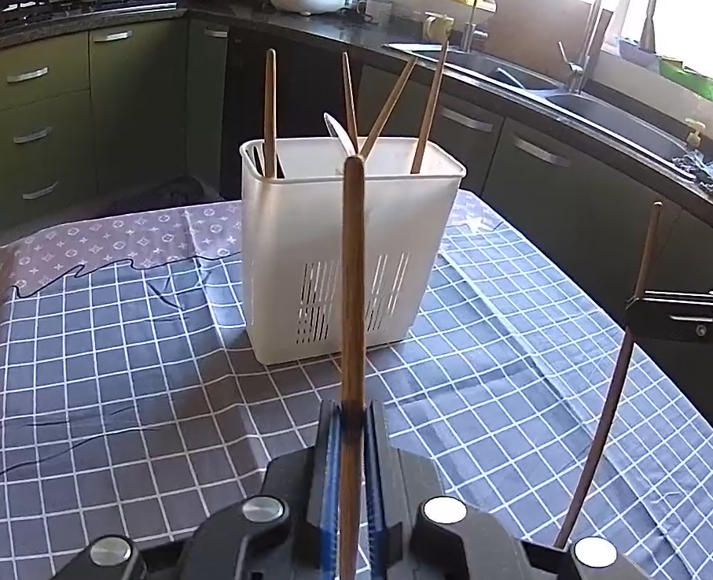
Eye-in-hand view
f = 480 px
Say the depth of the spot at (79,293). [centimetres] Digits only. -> 39.1
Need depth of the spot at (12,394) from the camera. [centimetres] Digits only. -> 29.2
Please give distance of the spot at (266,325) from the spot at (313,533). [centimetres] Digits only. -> 26.6
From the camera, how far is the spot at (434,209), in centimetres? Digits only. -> 32.2
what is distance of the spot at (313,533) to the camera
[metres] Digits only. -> 0.076
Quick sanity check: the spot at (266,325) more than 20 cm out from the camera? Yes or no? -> yes
